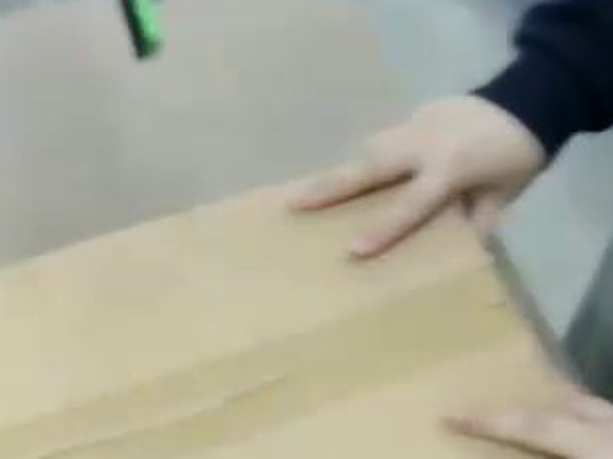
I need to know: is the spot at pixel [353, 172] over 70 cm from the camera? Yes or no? No
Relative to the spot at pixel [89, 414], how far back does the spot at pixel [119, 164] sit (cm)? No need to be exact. 24 cm
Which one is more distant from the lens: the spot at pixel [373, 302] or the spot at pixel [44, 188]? The spot at pixel [44, 188]
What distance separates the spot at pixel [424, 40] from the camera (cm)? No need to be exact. 208 cm
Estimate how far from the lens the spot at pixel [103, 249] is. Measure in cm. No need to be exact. 40 cm
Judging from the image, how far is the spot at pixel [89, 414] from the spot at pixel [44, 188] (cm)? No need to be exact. 28 cm
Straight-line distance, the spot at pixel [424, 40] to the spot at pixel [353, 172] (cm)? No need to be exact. 176 cm
